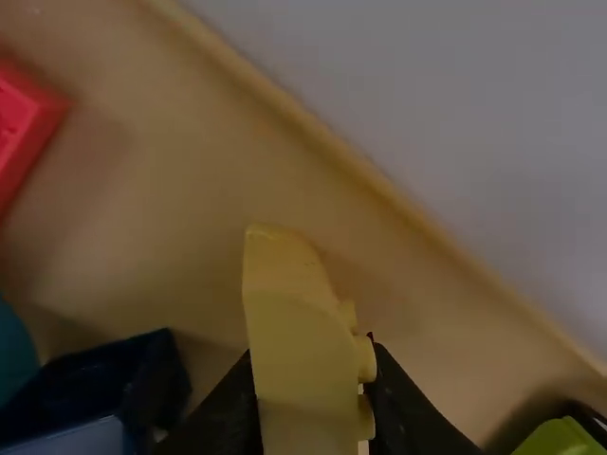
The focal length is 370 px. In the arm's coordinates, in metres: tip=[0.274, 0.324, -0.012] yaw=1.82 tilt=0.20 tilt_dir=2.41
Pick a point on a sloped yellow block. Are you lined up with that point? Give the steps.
Sloped yellow block: pixel (295, 351)
Going straight down, the gripper lands at: (313, 365)
Gap right in the image ≈ -0.007 m
Gap up in the image ≈ 0.018 m
Image right, in the arm's axes = (cos(yaw), sin(yaw)) = (cos(1.82), sin(1.82)) = (-0.247, 0.969)
Image up, in the arm's axes = (-sin(yaw), cos(yaw)) = (-0.969, -0.247)
Move = gap right × image right + gap up × image up = -0.007 × (-0.247, 0.969) + 0.018 × (-0.969, -0.247) = (-0.016, -0.011) m
Goal = tip + move = (0.274, 0.324) + (-0.016, -0.011) = (0.258, 0.313) m
Length of the move = √((-0.016)² + (-0.011)²) = 0.019 m
Lined up (within 0.02 m)? 0.019 < 0.02, so yes
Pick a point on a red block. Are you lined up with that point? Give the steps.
Red block: pixel (24, 123)
Going straight down, the gripper lands at: (313, 365)
Gap right in the image ≈ -0.053 m
Gap up in the image ≈ 0.060 m
Image right, in the arm's axes = (cos(yaw), sin(yaw)) = (cos(1.82), sin(1.82)) = (-0.247, 0.969)
Image up, in the arm's axes = (-sin(yaw), cos(yaw)) = (-0.969, -0.247)
Move = gap right × image right + gap up × image up = -0.053 × (-0.247, 0.969) + 0.060 × (-0.969, -0.247) = (-0.045, -0.066) m
Goal = tip + move = (0.274, 0.324) + (-0.045, -0.066) = (0.229, 0.258) m
Length of the move = √((-0.045)² + (-0.066)²) = 0.080 m
Lined up (within 0.02 m)? 0.080 ≥ 0.02, so no
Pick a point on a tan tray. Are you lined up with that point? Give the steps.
Tan tray: pixel (317, 127)
Going straight down, the gripper lands at: (313, 365)
Gap right in the image ≈ 0.001 m
Gap up in the image ≈ 0.058 m
Image right, in the arm's axes = (cos(yaw), sin(yaw)) = (cos(1.82), sin(1.82)) = (-0.247, 0.969)
Image up, in the arm's axes = (-sin(yaw), cos(yaw)) = (-0.969, -0.247)
Move = gap right × image right + gap up × image up = 0.001 × (-0.247, 0.969) + 0.058 × (-0.969, -0.247) = (-0.056, -0.013) m
Goal = tip + move = (0.274, 0.324) + (-0.056, -0.013) = (0.218, 0.311) m
Length of the move = √((-0.056)² + (-0.013)²) = 0.057 m
Lined up (within 0.02 m)? 0.057 ≥ 0.02, so no
